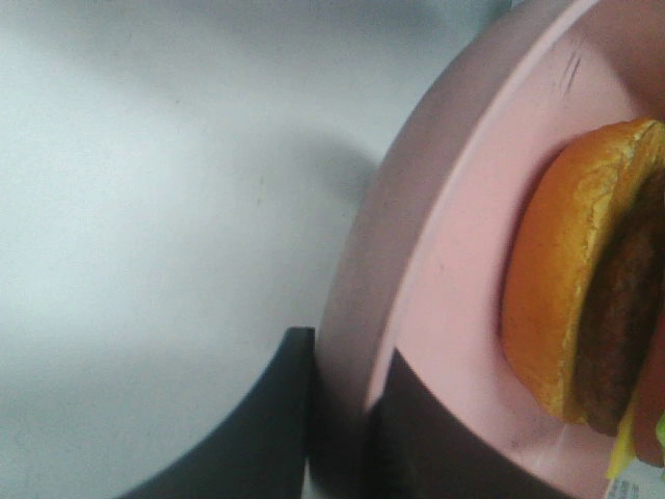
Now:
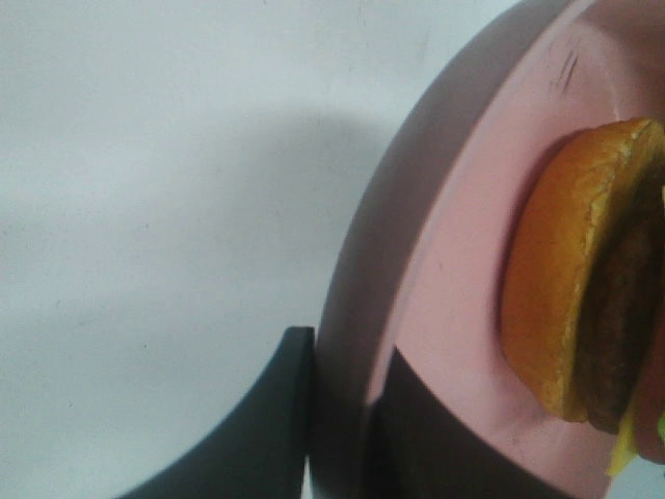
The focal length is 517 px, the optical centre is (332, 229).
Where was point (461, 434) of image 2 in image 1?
on the gripper
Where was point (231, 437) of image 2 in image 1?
on the gripper
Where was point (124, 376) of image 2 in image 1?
out of view
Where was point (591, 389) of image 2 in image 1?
moved
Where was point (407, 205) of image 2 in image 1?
moved
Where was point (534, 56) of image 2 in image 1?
moved
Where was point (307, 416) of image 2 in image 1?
on the gripper
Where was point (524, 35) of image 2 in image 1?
moved
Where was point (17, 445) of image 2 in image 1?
out of view
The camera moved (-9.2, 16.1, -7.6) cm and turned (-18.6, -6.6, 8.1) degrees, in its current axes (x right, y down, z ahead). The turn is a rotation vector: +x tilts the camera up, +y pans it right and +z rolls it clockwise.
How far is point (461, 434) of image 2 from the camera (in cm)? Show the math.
Match in image 1: it moves with the camera, so can't triangulate
Depth ≈ 7.5 cm
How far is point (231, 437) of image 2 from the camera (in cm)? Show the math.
Match in image 1: it moves with the camera, so can't triangulate
Depth ≈ 7.4 cm
